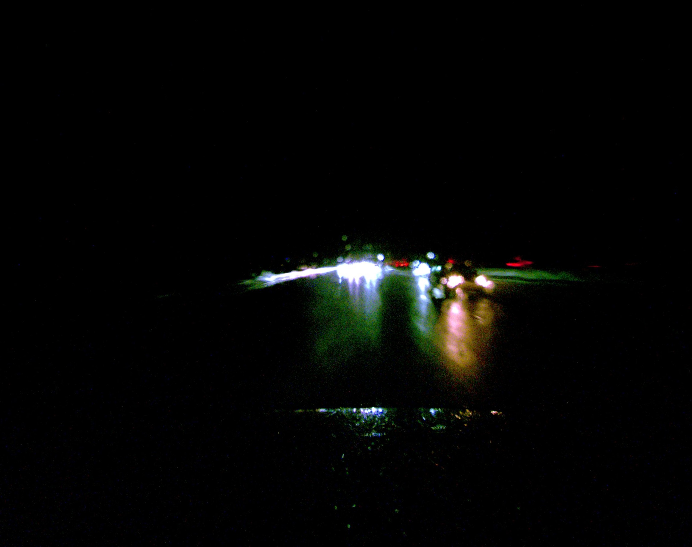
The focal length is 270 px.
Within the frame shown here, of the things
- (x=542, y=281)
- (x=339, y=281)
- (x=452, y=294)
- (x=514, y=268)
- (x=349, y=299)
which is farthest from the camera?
(x=339, y=281)

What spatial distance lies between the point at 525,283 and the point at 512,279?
71.6 inches

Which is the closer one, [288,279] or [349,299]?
[349,299]

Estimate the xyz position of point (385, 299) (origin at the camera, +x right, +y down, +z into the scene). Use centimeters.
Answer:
(180, 121, 1275)

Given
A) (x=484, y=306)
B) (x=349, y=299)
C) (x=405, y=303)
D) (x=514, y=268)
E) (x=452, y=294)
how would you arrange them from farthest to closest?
(x=514, y=268)
(x=452, y=294)
(x=349, y=299)
(x=405, y=303)
(x=484, y=306)

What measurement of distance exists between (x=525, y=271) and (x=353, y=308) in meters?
15.1

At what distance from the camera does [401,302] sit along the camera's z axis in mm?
11790

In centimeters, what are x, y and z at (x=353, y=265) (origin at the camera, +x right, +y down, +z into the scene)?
(179, -188, 6533)

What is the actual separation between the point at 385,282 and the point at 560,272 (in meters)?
11.5

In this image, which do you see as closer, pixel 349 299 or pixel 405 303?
pixel 405 303

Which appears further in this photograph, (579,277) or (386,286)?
(386,286)

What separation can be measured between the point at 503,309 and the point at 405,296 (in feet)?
15.9

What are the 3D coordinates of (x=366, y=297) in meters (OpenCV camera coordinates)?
(1.03, 1.20, 13.92)

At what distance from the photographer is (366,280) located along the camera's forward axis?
27.1m

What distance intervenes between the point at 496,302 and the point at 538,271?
32.7 ft

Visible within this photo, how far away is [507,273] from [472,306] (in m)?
13.7

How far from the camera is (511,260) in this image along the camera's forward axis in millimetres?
61827

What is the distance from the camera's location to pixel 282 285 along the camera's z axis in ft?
75.0

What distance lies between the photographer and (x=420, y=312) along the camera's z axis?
9287mm

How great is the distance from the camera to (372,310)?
32.8 feet

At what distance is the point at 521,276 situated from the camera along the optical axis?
20110 millimetres

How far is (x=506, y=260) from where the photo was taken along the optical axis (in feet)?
209

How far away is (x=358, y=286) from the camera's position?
2030 centimetres
